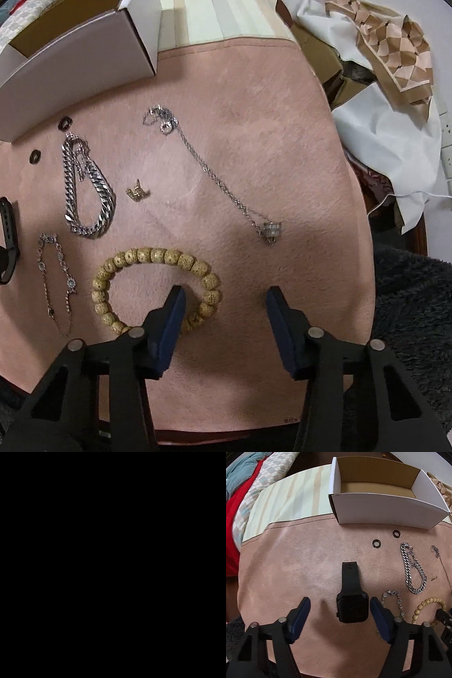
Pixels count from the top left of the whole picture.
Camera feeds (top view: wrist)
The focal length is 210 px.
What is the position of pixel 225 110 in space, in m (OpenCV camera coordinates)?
(-0.001, -0.077, 0.127)

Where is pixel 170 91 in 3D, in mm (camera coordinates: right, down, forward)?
(-39, -96, 128)

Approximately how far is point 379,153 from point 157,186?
1.725ft

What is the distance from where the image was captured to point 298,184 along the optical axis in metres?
0.127

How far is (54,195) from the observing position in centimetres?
12.6

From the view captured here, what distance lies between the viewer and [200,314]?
0.401 feet

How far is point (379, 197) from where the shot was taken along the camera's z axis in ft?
1.624

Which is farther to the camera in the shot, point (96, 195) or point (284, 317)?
point (96, 195)

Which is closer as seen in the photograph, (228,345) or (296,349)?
(296,349)

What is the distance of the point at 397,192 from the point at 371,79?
31.2 cm

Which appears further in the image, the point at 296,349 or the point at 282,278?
the point at 282,278

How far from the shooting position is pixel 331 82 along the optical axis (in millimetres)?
432

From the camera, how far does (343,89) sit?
0.416 meters

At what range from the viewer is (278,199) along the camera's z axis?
0.126 meters

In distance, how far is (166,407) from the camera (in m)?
0.123

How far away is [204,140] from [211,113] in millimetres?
20

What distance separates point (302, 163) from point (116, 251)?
13.3cm
